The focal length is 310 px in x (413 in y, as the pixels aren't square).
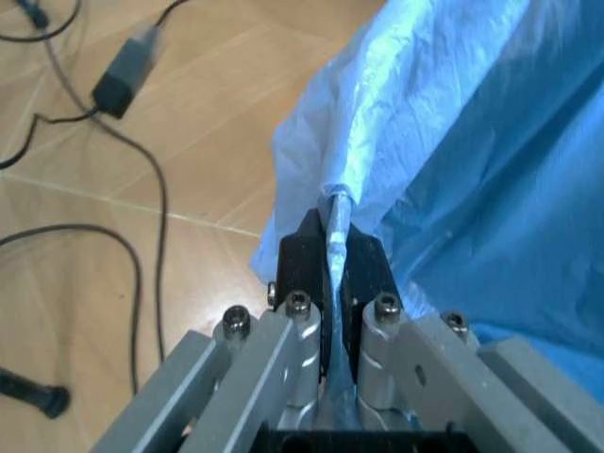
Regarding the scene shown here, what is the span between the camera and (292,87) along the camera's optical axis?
660 mm

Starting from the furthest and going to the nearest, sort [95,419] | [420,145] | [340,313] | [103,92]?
1. [103,92]
2. [95,419]
3. [420,145]
4. [340,313]

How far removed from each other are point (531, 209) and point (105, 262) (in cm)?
57.3

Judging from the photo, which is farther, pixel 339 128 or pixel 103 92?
pixel 103 92

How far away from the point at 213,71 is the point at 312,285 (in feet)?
2.099

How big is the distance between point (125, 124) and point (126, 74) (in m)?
0.075

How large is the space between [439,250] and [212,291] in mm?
373

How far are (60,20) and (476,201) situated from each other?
2.701 ft

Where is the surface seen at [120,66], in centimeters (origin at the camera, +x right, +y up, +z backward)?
(-35.6, 23.3, -59.7)

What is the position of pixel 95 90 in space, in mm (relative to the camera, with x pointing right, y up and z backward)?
(-391, 192, -576)

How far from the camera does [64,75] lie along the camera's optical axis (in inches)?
23.91

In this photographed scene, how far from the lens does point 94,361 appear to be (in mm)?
461

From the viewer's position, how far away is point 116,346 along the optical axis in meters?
0.470

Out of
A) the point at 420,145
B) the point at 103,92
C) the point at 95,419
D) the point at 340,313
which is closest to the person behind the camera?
the point at 340,313

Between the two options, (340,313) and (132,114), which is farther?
(132,114)

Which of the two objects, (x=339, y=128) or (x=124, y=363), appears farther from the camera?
(x=124, y=363)

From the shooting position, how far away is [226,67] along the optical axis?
658 millimetres

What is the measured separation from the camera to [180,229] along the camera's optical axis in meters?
0.539

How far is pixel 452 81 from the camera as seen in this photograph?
0.144 meters

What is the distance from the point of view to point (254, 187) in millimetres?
581

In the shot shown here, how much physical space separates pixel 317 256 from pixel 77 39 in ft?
2.535

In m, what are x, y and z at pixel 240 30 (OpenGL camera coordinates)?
(-0.139, 0.330, -0.693)

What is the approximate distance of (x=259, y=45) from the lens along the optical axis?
0.685 meters
